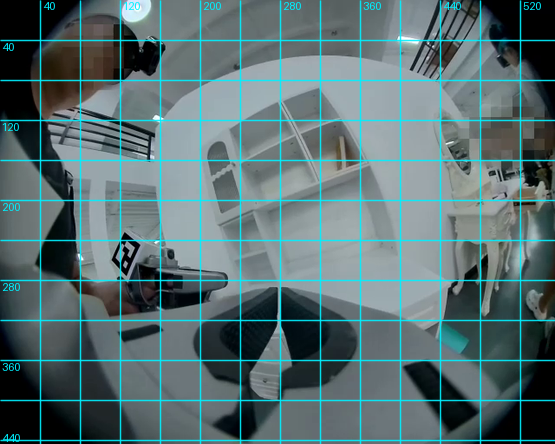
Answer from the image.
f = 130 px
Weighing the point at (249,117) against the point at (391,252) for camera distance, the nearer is the point at (391,252).
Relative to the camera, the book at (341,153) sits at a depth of 700 mm.
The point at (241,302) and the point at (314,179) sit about 706 mm from each other.
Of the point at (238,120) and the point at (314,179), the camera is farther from the point at (238,120).
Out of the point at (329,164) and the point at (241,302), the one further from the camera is the point at (329,164).
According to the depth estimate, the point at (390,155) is 717 mm from the camera.
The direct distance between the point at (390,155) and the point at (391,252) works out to 681 mm.
